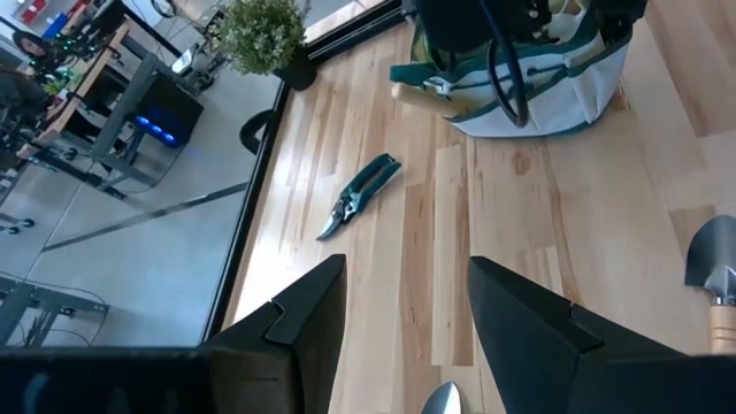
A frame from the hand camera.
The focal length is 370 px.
<question>Look at the bag near (570, 68): is the metal blade near (449, 398) to its left or its right in the photo?</question>
<answer>Left</answer>
<question>In the camera's frame, what displacement brings the metal blade near (449, 398) to where the wooden-handled trowel near (711, 252) is? Give left/right, up/down and forward/back.</question>
<answer>Right 0.199 metres, up 0.146 metres, back 0.057 metres</answer>
<question>Picture-wise, is the wooden-handled trowel near (711, 252) up or down from the bag near (570, 68)?</question>
<answer>Down</answer>
